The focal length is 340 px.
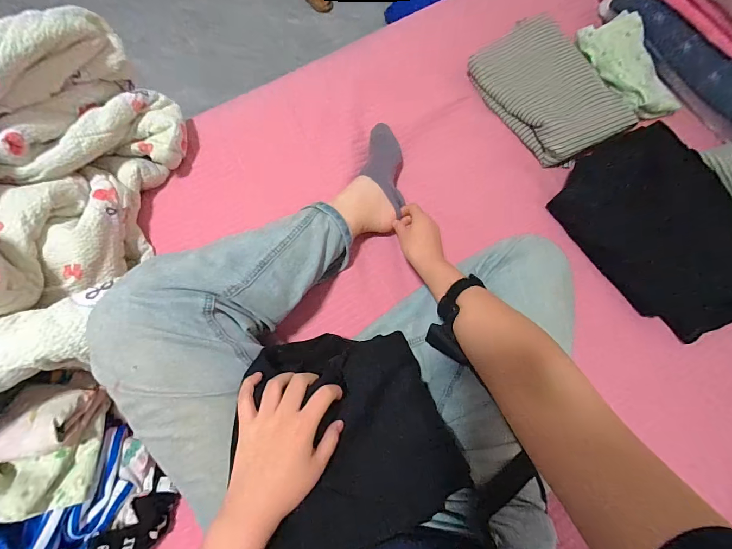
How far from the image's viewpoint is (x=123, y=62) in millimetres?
557

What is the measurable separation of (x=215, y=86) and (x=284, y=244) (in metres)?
1.08

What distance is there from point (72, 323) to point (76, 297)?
1.47 inches

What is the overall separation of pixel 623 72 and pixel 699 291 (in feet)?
1.44

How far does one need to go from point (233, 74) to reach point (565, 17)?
1080 millimetres

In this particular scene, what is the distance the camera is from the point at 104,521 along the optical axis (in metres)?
0.46

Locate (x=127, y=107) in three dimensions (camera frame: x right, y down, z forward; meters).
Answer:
(-0.385, -0.270, 0.557)

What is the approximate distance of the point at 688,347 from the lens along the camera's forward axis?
56.7 centimetres

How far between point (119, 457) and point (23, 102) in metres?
0.50

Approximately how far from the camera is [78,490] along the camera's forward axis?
1.471 ft

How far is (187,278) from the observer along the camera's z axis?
0.41 m

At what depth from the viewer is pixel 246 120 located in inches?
26.52

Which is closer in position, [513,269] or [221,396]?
[221,396]

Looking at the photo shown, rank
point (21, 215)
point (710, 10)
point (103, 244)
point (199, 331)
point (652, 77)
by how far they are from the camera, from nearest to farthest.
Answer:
point (199, 331) → point (21, 215) → point (103, 244) → point (710, 10) → point (652, 77)

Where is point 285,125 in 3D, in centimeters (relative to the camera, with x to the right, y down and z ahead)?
(-15.7, -29.2, 66.8)

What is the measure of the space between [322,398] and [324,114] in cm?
53.6

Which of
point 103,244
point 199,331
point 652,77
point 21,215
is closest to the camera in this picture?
point 199,331

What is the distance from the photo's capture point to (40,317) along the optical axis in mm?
390

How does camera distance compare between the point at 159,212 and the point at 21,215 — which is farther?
the point at 159,212

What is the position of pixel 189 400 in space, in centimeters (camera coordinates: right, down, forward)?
(-19.3, 13.7, 38.1)

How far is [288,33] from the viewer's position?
4.329 feet

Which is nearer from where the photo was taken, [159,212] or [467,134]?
[159,212]

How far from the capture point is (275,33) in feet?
4.33
